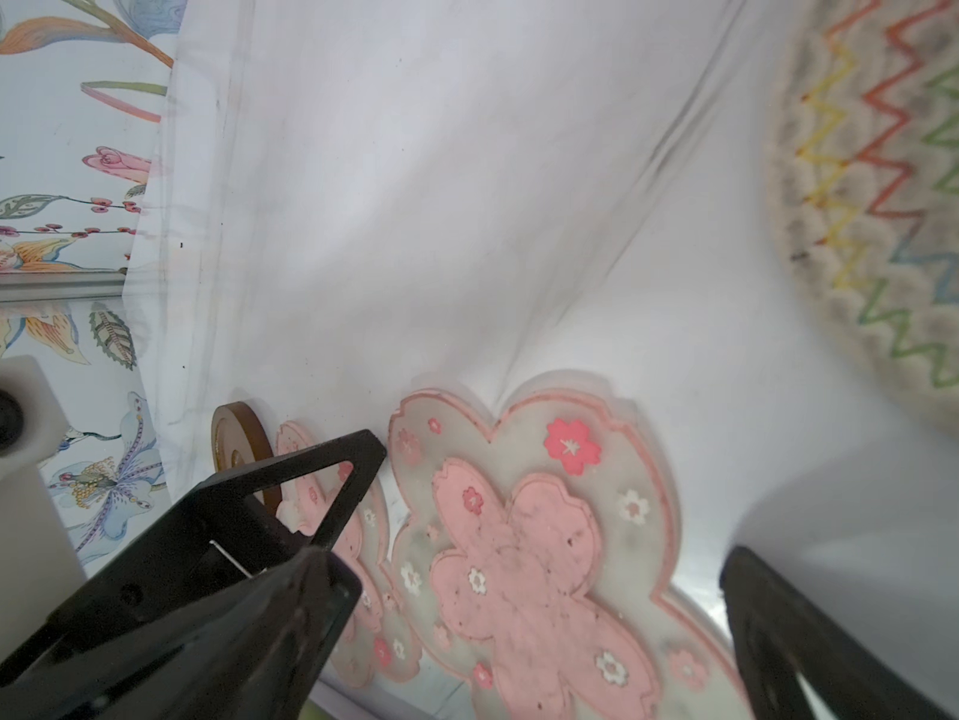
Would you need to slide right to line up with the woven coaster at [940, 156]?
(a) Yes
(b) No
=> (a)
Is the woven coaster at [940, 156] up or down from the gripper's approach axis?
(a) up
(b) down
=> (a)
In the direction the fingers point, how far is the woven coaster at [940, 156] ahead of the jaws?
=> 0.8cm
